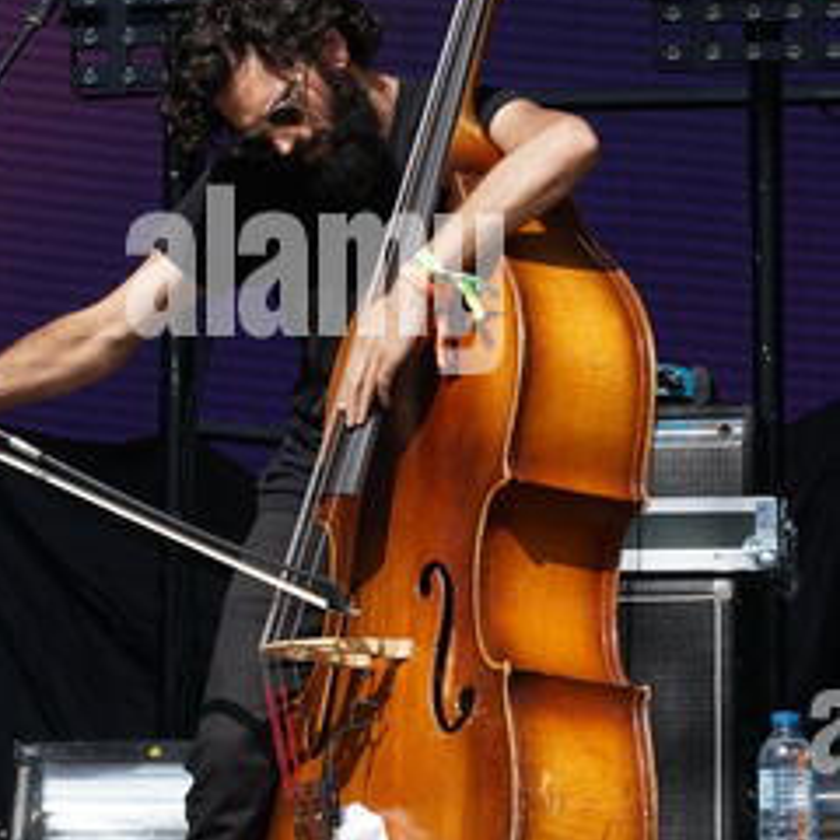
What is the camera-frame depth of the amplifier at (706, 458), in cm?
678.0
